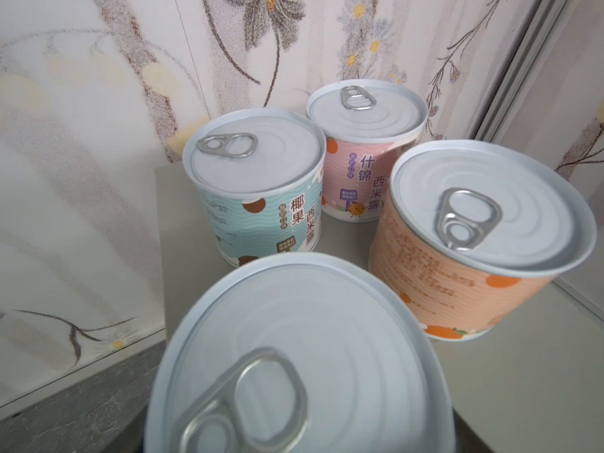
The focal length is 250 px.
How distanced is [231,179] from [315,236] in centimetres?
6.7

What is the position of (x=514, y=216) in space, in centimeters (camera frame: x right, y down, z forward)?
(8.6, -0.4, 10.3)

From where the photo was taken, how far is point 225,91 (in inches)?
12.26

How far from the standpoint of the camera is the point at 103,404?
416 mm

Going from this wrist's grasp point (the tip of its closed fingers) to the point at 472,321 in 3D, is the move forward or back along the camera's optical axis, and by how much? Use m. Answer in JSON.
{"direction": "forward", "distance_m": 0.020}

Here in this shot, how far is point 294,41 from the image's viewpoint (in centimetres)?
31.2

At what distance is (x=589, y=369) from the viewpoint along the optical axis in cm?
12.2

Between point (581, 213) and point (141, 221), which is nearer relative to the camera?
point (581, 213)

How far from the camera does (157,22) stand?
0.794ft

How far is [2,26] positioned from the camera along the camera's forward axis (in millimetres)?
200

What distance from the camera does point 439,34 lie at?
408 mm

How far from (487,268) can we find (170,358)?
0.338 ft

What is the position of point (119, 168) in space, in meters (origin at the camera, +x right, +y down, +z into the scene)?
(-0.224, -0.066, 0.306)

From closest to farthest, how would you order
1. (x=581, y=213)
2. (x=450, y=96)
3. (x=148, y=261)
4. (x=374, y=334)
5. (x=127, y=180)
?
1. (x=374, y=334)
2. (x=581, y=213)
3. (x=127, y=180)
4. (x=148, y=261)
5. (x=450, y=96)

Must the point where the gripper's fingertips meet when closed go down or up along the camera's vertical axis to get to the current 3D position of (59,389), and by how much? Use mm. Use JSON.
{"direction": "down", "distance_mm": 214}

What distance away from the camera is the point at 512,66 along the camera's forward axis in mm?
512

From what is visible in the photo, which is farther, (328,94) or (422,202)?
(328,94)

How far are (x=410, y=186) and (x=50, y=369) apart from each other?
64.3 centimetres

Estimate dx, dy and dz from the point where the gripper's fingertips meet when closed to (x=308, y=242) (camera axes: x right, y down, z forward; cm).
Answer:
(0.6, -4.1, 6.4)

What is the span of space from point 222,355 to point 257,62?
326mm

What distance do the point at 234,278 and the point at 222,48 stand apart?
29.1 cm

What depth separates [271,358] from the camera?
0.226 ft

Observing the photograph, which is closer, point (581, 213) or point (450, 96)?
point (581, 213)

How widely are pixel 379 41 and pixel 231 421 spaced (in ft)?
1.46

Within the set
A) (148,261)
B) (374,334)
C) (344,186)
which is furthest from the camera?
(148,261)

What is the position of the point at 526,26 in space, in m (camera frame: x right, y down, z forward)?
(0.421, -0.352, 0.476)

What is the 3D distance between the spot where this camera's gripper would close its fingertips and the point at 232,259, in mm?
80
